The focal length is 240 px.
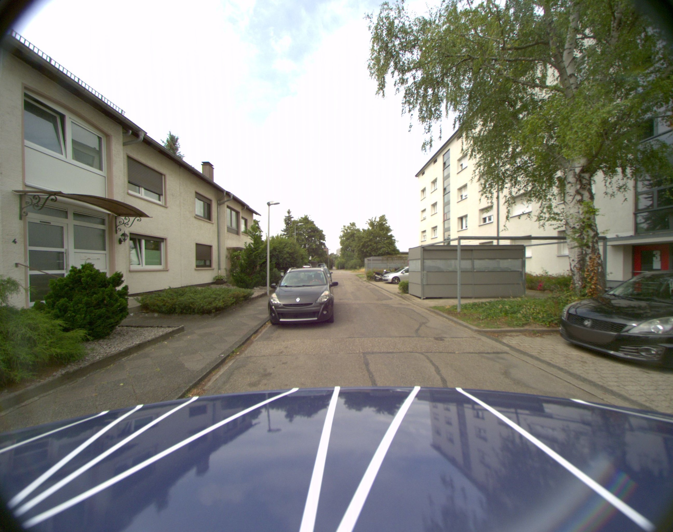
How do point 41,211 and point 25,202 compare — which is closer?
point 25,202

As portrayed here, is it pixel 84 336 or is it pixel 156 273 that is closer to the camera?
pixel 84 336

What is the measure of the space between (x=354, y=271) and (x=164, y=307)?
33.7 m

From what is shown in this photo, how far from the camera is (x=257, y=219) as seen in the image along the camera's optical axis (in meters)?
49.1

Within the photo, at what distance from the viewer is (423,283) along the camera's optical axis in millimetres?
9956

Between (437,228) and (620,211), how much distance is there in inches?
686

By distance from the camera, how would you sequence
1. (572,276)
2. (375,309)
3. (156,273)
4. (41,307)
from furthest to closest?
(156,273)
(375,309)
(572,276)
(41,307)

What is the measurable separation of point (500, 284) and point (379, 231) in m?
21.4

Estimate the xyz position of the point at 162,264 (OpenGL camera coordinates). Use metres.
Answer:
(-7.64, 0.16, -10.28)

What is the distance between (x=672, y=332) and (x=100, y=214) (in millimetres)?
12273

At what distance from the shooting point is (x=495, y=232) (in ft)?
57.3

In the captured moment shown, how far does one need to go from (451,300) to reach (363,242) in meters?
18.9

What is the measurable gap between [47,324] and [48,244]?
19.7 feet

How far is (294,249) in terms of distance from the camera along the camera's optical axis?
84.1ft

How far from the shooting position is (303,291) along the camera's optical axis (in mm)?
6233

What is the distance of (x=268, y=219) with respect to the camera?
37.7 feet

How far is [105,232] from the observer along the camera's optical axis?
6997mm

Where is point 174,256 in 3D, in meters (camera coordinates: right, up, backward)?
(-7.51, 0.56, -10.86)

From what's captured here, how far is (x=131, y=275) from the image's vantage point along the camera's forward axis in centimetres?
855

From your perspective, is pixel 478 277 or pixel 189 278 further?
pixel 189 278

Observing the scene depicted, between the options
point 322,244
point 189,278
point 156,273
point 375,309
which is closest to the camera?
point 375,309

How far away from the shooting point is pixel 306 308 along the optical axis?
217 inches

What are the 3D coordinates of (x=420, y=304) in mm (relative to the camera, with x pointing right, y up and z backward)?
(3405, -1477, -9767)
